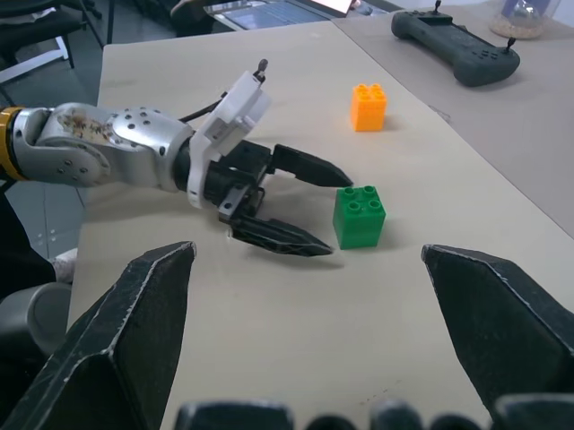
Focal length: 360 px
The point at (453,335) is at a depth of 9 centimetres.
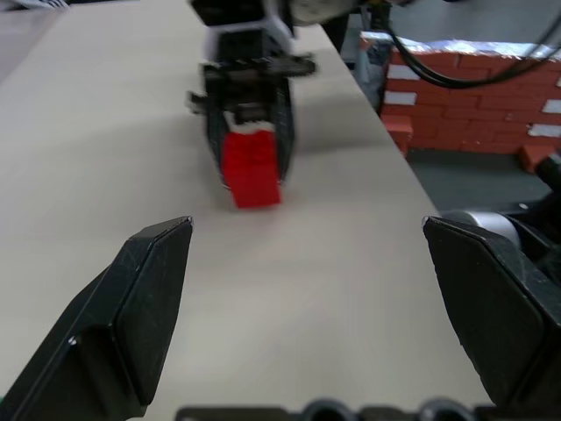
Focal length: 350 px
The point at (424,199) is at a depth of 23 centimetres.
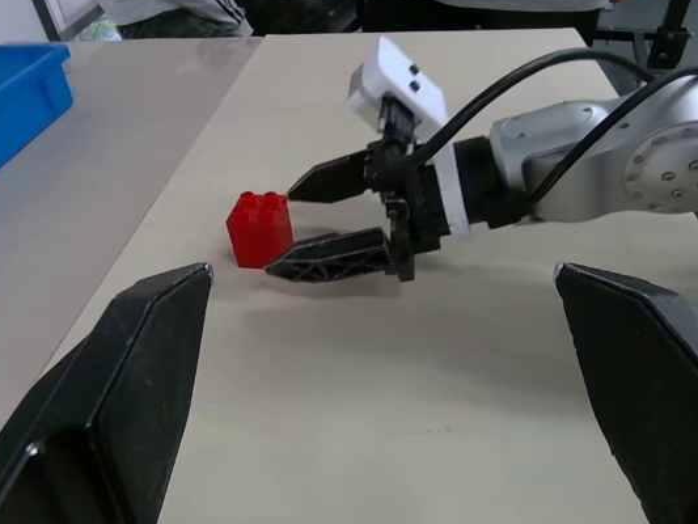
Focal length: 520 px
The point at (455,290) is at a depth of 30 centimetres.
